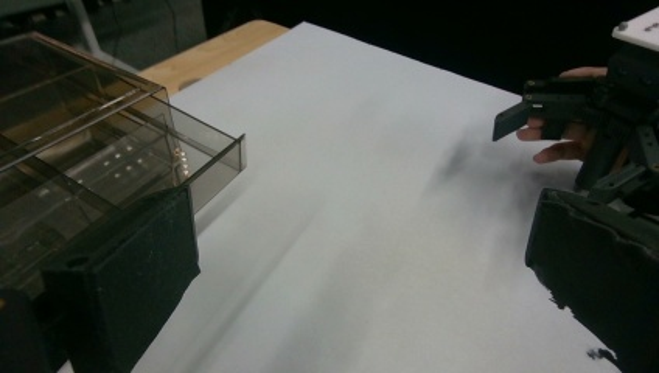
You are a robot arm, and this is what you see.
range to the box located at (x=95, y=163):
8.0 in
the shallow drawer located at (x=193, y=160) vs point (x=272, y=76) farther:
point (x=272, y=76)
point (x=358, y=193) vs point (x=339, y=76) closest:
point (x=358, y=193)
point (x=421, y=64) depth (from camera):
21.2 in
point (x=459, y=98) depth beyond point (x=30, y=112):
8.2 in
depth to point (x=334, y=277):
10.4 in
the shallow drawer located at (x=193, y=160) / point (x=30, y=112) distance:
6.1 in
